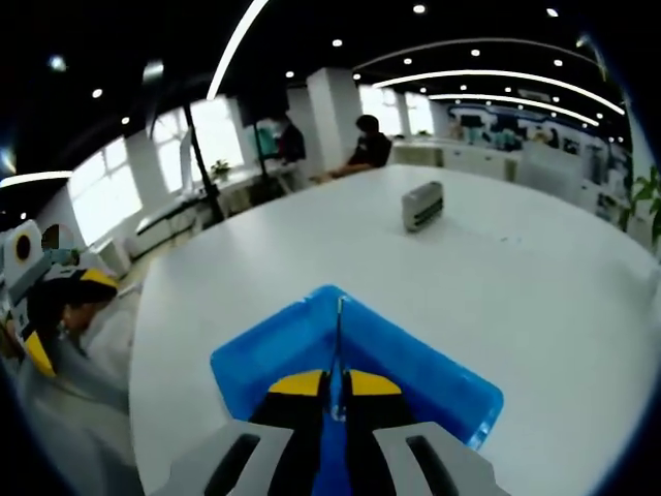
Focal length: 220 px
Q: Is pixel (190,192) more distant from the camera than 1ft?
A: Yes.
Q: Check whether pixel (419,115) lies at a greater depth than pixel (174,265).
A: Yes.
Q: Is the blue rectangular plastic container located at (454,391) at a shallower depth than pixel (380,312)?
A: Yes.
